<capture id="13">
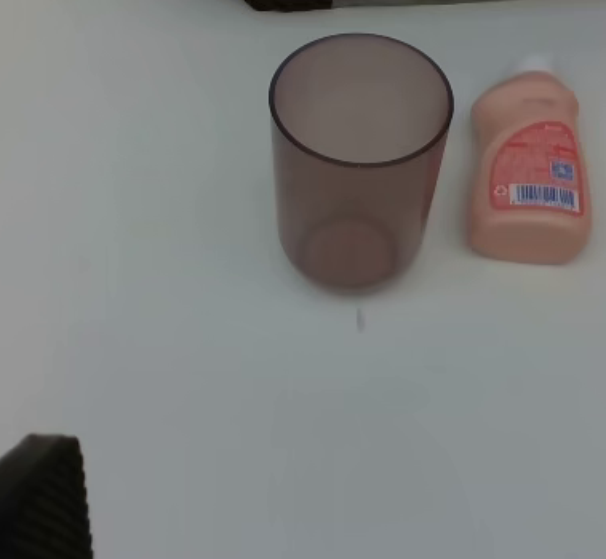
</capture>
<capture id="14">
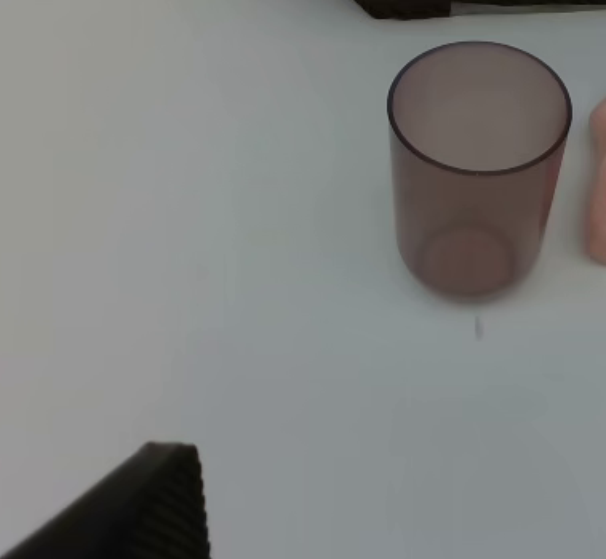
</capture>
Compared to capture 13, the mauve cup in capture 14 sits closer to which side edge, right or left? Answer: right
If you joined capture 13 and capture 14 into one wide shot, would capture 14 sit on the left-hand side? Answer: yes
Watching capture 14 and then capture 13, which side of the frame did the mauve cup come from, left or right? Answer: right
